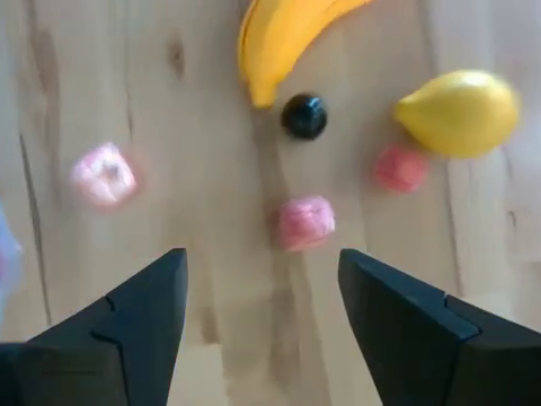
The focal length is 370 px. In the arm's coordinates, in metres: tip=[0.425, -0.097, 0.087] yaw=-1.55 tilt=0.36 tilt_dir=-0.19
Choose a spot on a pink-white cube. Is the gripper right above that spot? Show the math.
Pink-white cube: at (306, 215)
Spot straight below the gripper: (245, 234)
Gap right in the image ≈ 0.027 m
Gap up in the image ≈ 0.010 m
Image right, in the arm's axes = (cos(yaw), sin(yaw)) = (cos(-1.55), sin(-1.55)) = (0.021, -1.000)
Image up, in the arm's axes = (-sin(yaw), cos(yaw)) = (1.000, 0.021)
Move = gap right × image right + gap up × image up = 0.027 × (0.021, -1.000) + 0.010 × (1.000, 0.021) = (0.011, -0.027) m
Target = tip + move = (0.425, -0.097) + (0.011, -0.027) = (0.436, -0.124) m
Distance to move = √(0.011² + (-0.027)²) = 0.029 m
Lined up (within 0.02 m)? 0.029 ≥ 0.02, so no
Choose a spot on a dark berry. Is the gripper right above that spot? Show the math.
Dark berry: at (303, 117)
Spot straight below the gripper: (245, 234)
Gap right in the image ≈ 0.026 m
Gap up in the image ≈ 0.058 m
Image right, in the arm's axes = (cos(yaw), sin(yaw)) = (cos(-1.55), sin(-1.55)) = (0.021, -1.000)
Image up, in the arm's axes = (-sin(yaw), cos(yaw)) = (1.000, 0.021)
Move = gap right × image right + gap up × image up = 0.026 × (0.021, -1.000) + 0.058 × (1.000, 0.021) = (0.059, -0.025) m
Target = tip + move = (0.425, -0.097) + (0.059, -0.025) = (0.484, -0.122) m
Distance to move = √(0.059² + (-0.025)²) = 0.064 m
Lined up (within 0.02 m)? 0.064 ≥ 0.02, so no
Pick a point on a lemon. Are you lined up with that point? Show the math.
Lemon: at (459, 113)
Spot straight below the gripper: (245, 234)
Gap right in the image ≈ 0.099 m
Gap up in the image ≈ 0.060 m
Image right, in the arm's axes = (cos(yaw), sin(yaw)) = (cos(-1.55), sin(-1.55)) = (0.021, -1.000)
Image up, in the arm's axes = (-sin(yaw), cos(yaw)) = (1.000, 0.021)
Move = gap right × image right + gap up × image up = 0.099 × (0.021, -1.000) + 0.060 × (1.000, 0.021) = (0.062, -0.098) m
Target = tip + move = (0.425, -0.097) + (0.062, -0.098) = (0.487, -0.195) m
Distance to move = √(0.062² + (-0.098)²) = 0.116 m
Lined up (within 0.02 m)? 0.116 ≥ 0.02, so no
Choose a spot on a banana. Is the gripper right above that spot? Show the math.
Banana: at (283, 23)
Spot straight below the gripper: (245, 234)
Gap right in the image ≈ 0.014 m
Gap up in the image ≈ 0.100 m
Image right, in the arm's axes = (cos(yaw), sin(yaw)) = (cos(-1.55), sin(-1.55)) = (0.021, -1.000)
Image up, in the arm's axes = (-sin(yaw), cos(yaw)) = (1.000, 0.021)
Move = gap right × image right + gap up × image up = 0.014 × (0.021, -1.000) + 0.100 × (1.000, 0.021) = (0.100, -0.012) m
Target = tip + move = (0.425, -0.097) + (0.100, -0.012) = (0.525, -0.109) m
Distance to move = √(0.100² + (-0.012)²) = 0.101 m
Lined up (within 0.02 m)? 0.101 ≥ 0.02, so no
